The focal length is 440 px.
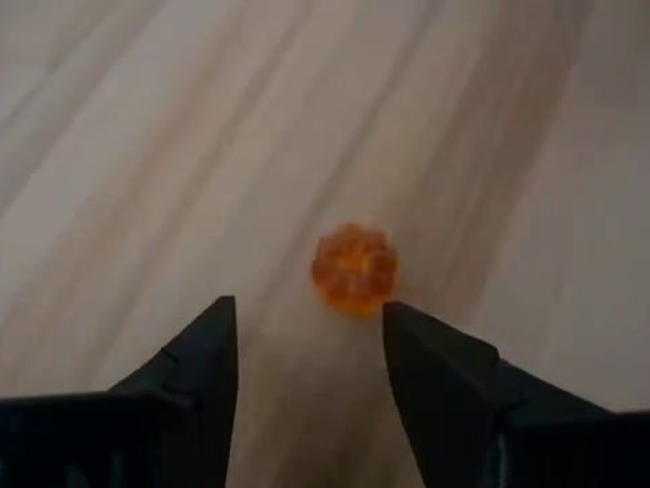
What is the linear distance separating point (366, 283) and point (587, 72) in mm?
105

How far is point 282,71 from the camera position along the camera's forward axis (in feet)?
0.504

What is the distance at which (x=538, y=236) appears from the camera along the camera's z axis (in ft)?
0.425

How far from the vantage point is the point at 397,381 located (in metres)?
0.090

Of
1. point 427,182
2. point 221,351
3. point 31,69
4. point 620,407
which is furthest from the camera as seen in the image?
point 31,69

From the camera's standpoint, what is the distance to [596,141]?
0.140 m

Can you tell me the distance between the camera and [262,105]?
14.9 centimetres

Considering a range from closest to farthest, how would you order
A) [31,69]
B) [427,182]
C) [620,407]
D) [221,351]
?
[221,351], [620,407], [427,182], [31,69]

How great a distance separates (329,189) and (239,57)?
0.063 m

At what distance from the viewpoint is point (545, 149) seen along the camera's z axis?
0.140 m

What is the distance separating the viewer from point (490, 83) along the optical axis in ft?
0.490

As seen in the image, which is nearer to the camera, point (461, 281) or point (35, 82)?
point (461, 281)

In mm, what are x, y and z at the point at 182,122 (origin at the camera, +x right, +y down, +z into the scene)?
(-49, -41, 147)

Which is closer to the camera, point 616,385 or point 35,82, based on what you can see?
point 616,385

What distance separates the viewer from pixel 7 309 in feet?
0.408

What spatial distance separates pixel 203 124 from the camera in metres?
0.147

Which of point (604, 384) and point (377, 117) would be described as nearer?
point (604, 384)

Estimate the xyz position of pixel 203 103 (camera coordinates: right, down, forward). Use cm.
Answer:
(-4.2, -4.9, 15.0)

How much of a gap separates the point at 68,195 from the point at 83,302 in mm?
38

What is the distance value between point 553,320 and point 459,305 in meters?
0.024

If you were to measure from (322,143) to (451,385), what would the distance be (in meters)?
0.094

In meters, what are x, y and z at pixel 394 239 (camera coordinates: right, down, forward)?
(0.020, -0.001, 0.130)
